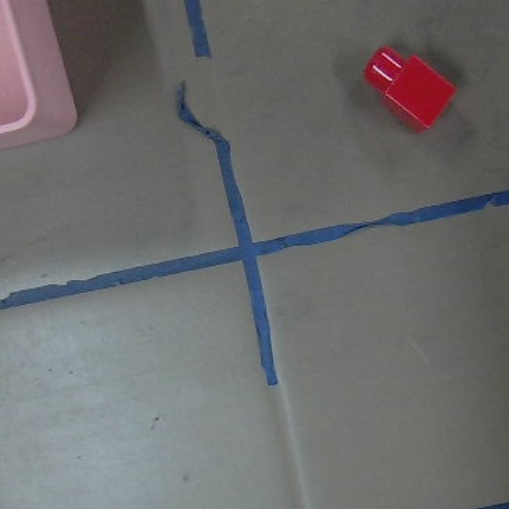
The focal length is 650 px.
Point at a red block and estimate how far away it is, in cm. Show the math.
Position in the image: (416, 93)
Endpoints: (373, 57), (441, 113)
Size in pixels = sqrt((441 - 373)^2 + (113 - 57)^2) = 88 px
Actual size: about 5.7 cm
Depth = focal length * actual size / size in pixels = 650 * 5.7 / 88 = 42.1 cm
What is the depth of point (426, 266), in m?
0.473
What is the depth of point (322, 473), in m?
0.503
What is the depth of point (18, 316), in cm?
47.1
